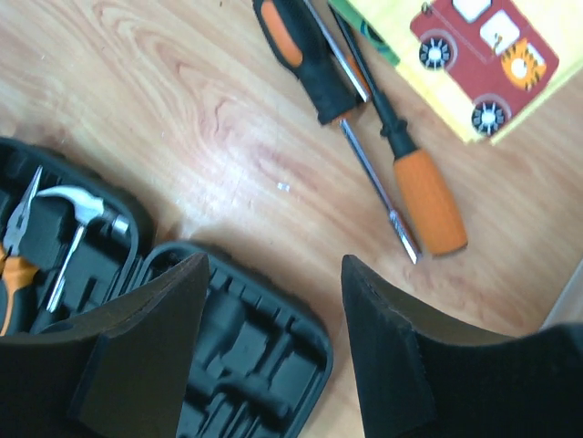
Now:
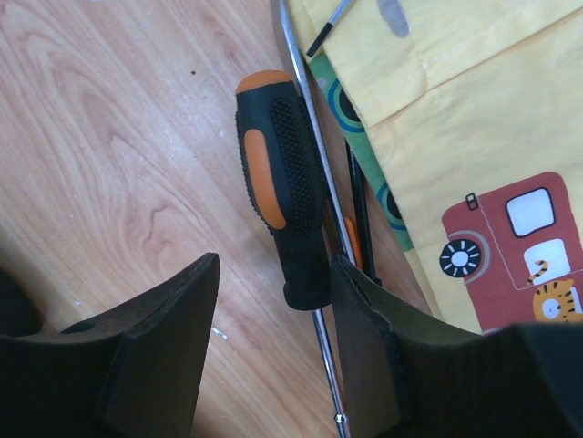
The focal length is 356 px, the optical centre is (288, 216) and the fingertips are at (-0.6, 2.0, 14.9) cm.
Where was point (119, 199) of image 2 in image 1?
[192, 108]
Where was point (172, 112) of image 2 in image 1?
[214, 35]
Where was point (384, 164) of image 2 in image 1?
[357, 5]
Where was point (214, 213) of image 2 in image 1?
[257, 93]
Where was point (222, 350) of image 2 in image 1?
[289, 200]
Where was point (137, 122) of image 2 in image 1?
[192, 51]
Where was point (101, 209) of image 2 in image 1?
[181, 121]
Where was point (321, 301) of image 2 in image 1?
[342, 106]
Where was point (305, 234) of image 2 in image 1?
[318, 61]
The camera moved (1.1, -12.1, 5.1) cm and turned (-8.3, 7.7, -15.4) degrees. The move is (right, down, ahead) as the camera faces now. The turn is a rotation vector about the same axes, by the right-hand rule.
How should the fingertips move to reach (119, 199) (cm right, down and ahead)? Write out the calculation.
Match in image 1: (192, 108)
Lens distortion: small
Without the rotation = (192, 108) rotated by (8.3, -7.7, 15.4) degrees = (175, 12)
Parallax in y = 12 − 199 = -187 px
Pixels from centre = 12 − 216 = -204 px
Depth = (focal length × move down − pixels from centre × move ahead) / parallax = (356 × (-12.1) − (-204) × 5.1) / (-187) = (-4307.6 − (-1040.4)) / (-187) = -3267.2 / (-187) = 17.5 cm
Right of the camera = (x − centre x) × depth / focal length = (119 − 288) × 17.5 / 356 = -8.3 cm
Down from the camera = (y − centre y) × depth / focal length = (199 − 216) × 17.5 / 356 = -0.8 cm
From the fingertips = (right, down, depth) − fingertips = (-8.3, -0.8, 17.5) − (-0.6, 2.0, 14.9) = (-7.7, -2.8, 2.6) cm
Between the fingers? no
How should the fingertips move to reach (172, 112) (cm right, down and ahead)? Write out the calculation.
Match in image 1: (214, 35)
Lens distortion: small
Without the rotation = (214, 35) rotated by (8.3, -7.7, 15.4) degrees = (219, -64)
Parallax in y = -64 − 112 = -176 px
Pixels from centre = -64 − 216 = -280 px
Depth = (focal length × move down − pixels from centre × move ahead) / parallax = (356 × (-12.1) − (-280) × 5.1) / (-176) = (-4307.6 − (-1428)) / (-176) = -2879.6 / (-176) = 16.4 cm
Right of the camera = (x − centre x) × depth / focal length = (172 − 288) × 16.4 / 356 = -5.3 cm
Down from the camera = (y − centre y) × depth / focal length = (112 − 216) × 16.4 / 356 = -4.8 cm
From the fingertips = (right, down, depth) − fingertips = (-5.3, -4.8, 16.4) − (-0.6, 2.0, 14.9) = (-4.7, -6.8, 1.5) cm
Between the fingers? no
